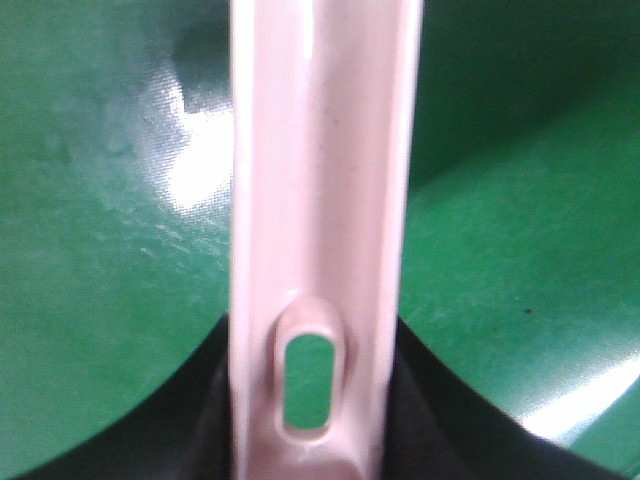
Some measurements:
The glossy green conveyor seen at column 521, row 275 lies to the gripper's right.
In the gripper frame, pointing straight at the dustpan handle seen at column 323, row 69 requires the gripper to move up.
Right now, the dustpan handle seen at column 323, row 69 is 64 millimetres from the gripper tips.
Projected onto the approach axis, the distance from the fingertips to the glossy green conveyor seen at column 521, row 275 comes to 63 millimetres.
